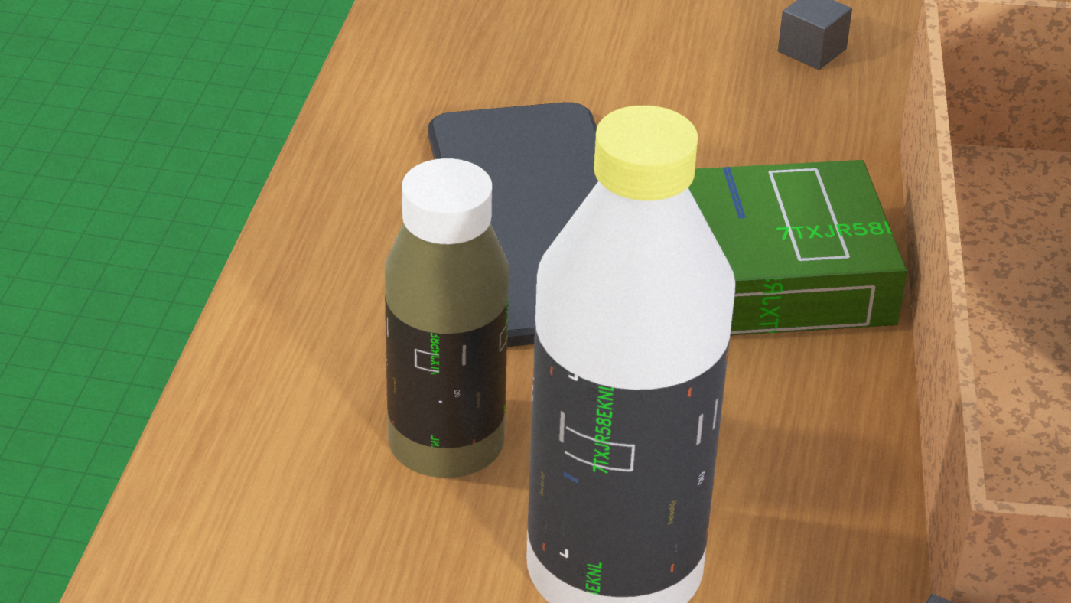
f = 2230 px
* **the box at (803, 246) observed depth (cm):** 86.5
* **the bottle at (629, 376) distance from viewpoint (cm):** 67.9
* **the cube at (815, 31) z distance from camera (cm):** 99.9
